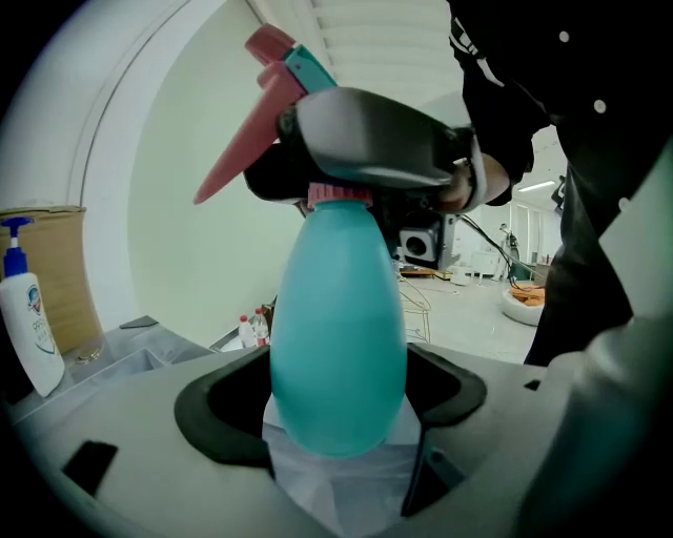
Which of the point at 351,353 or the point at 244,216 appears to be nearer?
the point at 351,353

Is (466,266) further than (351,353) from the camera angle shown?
Yes

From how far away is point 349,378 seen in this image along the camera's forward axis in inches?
2.37

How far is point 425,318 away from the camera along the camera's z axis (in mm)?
2009

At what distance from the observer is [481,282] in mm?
3068

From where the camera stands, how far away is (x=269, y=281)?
3.296 ft

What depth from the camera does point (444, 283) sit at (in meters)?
3.282

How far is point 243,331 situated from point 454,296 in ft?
10.753

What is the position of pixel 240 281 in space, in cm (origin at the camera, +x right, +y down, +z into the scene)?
(-49.7, 7.0, 73.6)

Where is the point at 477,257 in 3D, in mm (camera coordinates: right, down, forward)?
(3661, -248, 3353)

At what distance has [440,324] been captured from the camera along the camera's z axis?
1847 millimetres

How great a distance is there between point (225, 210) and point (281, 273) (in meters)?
0.628

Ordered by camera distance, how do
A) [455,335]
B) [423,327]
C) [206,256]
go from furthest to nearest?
1. [423,327]
2. [455,335]
3. [206,256]

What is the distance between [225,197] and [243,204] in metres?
0.126

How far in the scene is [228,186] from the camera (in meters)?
0.603

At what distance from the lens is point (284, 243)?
1.188 meters

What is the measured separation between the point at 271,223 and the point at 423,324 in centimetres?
211.7

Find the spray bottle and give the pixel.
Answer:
(337,306)
